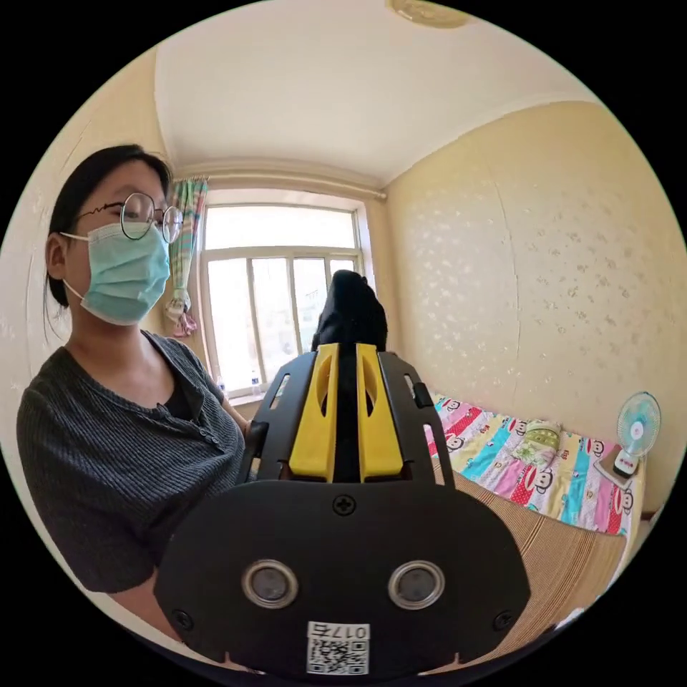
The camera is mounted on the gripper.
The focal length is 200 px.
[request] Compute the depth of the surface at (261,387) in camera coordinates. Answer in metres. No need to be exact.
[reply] Looks like 1.93 metres.
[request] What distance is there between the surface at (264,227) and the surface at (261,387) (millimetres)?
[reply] Close to 1755 millimetres.
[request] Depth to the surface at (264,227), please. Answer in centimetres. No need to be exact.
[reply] Looks like 192 centimetres.
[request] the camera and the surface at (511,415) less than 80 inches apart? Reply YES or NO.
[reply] YES
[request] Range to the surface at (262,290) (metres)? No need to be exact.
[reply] It's 1.98 metres away.
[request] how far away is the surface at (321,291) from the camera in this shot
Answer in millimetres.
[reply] The depth is 2242 millimetres.
